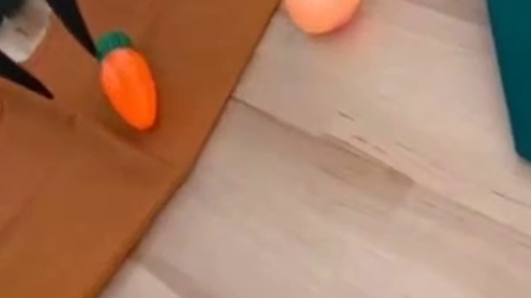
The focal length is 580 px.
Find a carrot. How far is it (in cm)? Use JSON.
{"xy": [126, 74], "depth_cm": 43.6}
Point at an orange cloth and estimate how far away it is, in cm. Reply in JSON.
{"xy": [54, 193], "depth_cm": 46.4}
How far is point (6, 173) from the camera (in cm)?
49.8
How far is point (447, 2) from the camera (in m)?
0.383
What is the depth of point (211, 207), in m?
0.405
